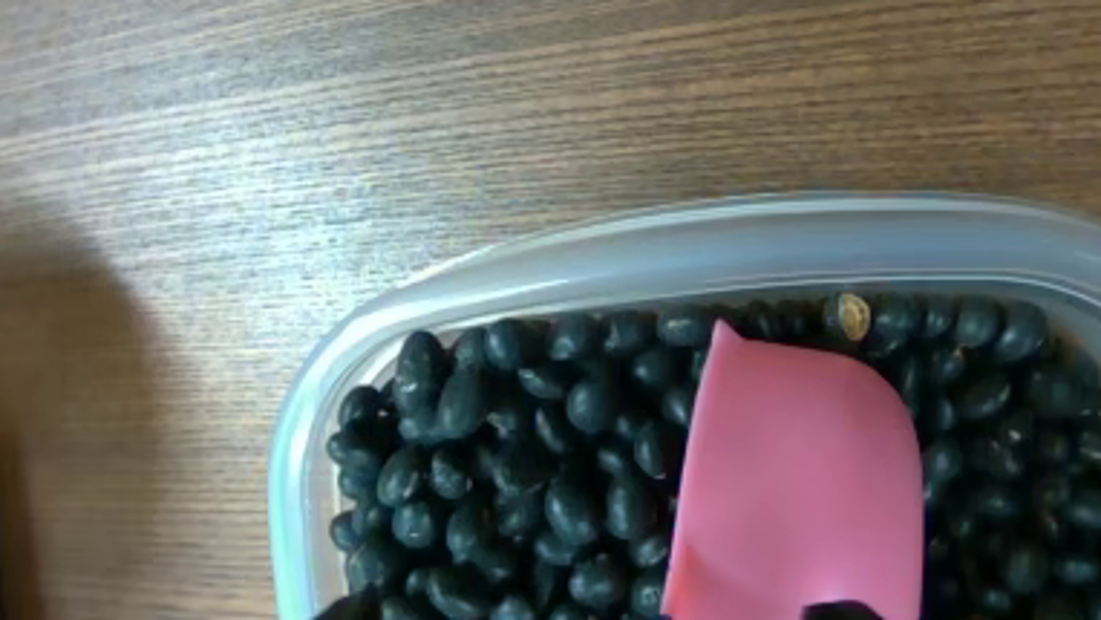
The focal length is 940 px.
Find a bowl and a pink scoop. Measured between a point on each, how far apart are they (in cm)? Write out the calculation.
Bowl: at (693, 249), depth ≈ 14.0 cm
Pink scoop: at (796, 534), depth ≈ 13.2 cm
Offset across the image ≈ 4.3 cm
Depth offset = 14.0 - 13.2 = 0.8 cm
Straight-line distance = sqrt(offset across the image^2 + depth offset^2) = sqrt(4.3^2 + 0.8^2) = 4.4 cm
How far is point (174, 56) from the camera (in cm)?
26.5
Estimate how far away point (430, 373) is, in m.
0.158
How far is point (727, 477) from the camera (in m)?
0.136
